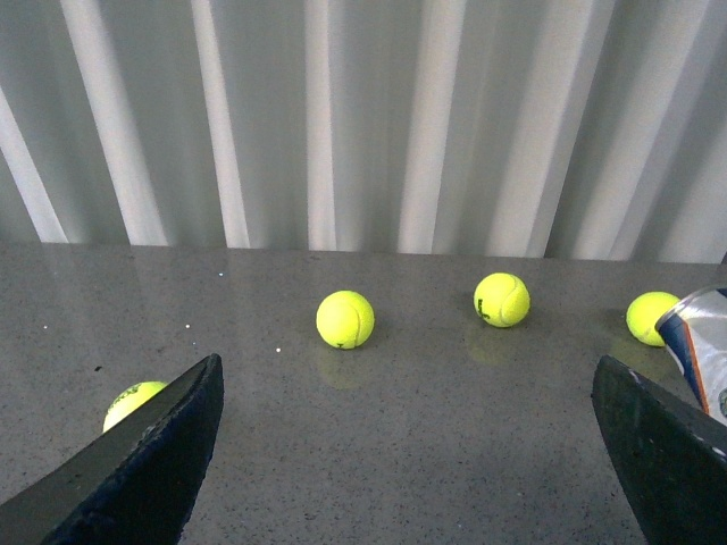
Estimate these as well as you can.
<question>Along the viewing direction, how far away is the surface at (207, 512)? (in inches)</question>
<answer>About 14.0 inches.</answer>
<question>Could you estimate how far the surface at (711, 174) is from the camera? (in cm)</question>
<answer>Roughly 67.4 centimetres from the viewpoint.</answer>
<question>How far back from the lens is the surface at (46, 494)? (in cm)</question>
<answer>Around 6.1 centimetres.</answer>
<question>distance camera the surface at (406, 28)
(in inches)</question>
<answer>22.9 inches, roughly.</answer>
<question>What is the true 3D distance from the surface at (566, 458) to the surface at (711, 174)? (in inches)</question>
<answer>I'd say 21.0 inches.</answer>
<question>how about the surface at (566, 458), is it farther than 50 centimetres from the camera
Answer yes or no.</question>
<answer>no</answer>
